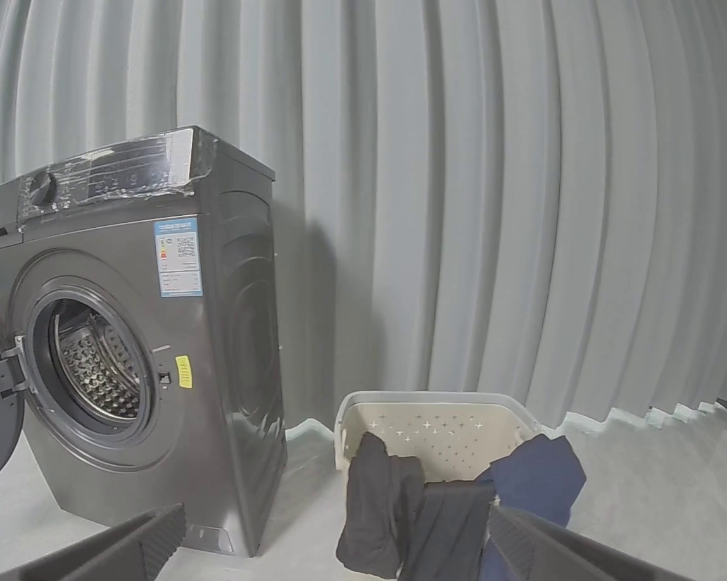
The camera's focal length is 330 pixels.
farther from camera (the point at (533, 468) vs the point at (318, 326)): the point at (318, 326)
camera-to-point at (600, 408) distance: 1098 mm
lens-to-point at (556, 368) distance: 1061 mm
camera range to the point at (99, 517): 532 mm
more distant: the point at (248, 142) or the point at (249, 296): the point at (248, 142)
